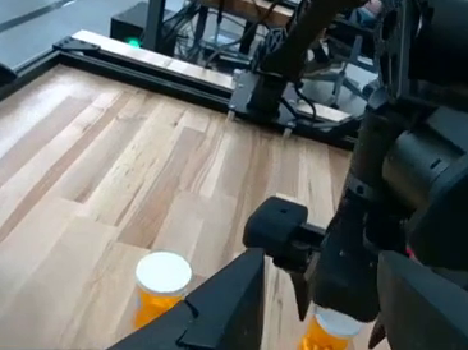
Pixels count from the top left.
my fingertips and the orange bottle @ x=333, y=328, less than 0.15 m apart? Yes or no?

No.

Left or right: which way must the jaws travel to line up with the round white cap @ x=163, y=267?

left

Range to the round white cap @ x=163, y=267, in m? Digits only.

0.351

